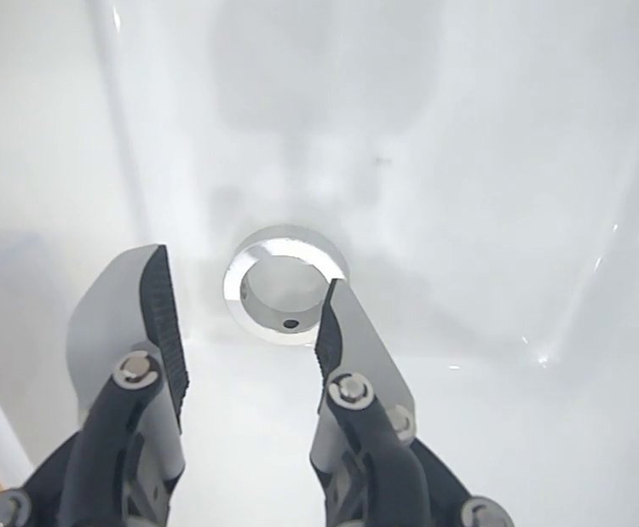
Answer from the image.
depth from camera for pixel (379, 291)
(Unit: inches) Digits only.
6.9
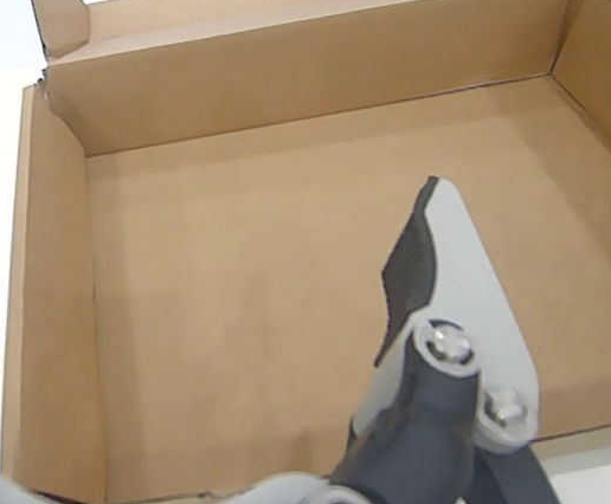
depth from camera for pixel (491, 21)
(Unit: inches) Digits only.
13.7
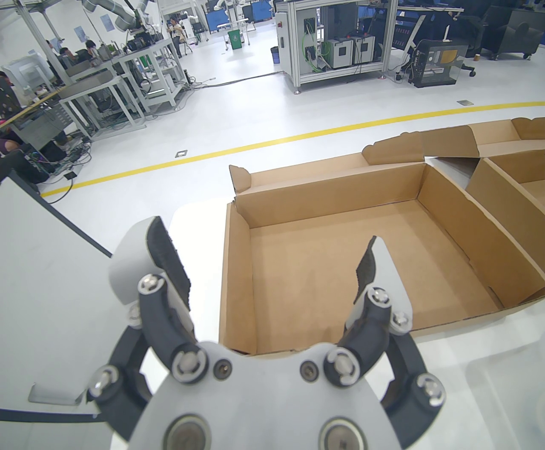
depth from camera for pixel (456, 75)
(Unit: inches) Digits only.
89.4
